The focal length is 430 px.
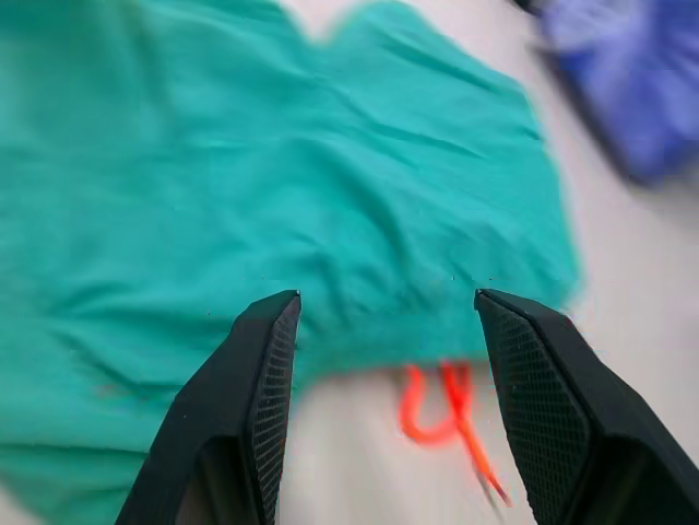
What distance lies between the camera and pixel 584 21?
1.618ft

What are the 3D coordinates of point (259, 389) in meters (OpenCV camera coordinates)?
(-0.013, 0.019, 0.065)

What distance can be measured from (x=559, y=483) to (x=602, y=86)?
0.534 meters

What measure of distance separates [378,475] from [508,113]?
1.096ft

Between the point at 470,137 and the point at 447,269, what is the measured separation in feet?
0.557

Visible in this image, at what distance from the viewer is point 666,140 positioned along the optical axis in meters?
0.436

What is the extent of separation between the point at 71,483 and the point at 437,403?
0.158m

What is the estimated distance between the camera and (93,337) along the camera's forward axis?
0.154m

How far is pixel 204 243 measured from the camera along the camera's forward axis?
0.189 meters

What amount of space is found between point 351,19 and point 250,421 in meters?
0.373

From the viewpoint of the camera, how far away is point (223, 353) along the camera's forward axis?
0.235 feet

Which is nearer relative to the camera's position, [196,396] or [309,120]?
[196,396]

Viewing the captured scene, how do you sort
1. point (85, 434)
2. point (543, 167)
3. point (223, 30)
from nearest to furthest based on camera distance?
point (85, 434)
point (223, 30)
point (543, 167)

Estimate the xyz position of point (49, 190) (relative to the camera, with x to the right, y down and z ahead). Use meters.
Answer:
(-0.121, -0.029, 0.173)

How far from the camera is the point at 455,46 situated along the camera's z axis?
0.408 meters

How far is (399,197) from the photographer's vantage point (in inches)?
9.33

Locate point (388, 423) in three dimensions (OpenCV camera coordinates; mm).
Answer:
(20, 76, 203)

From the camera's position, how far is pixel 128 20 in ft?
0.761

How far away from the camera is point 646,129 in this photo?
0.447 m

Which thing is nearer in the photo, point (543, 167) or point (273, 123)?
point (273, 123)

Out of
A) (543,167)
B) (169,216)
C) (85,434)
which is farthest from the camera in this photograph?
(543,167)

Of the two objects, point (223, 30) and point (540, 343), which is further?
point (223, 30)

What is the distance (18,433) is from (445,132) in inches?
12.45
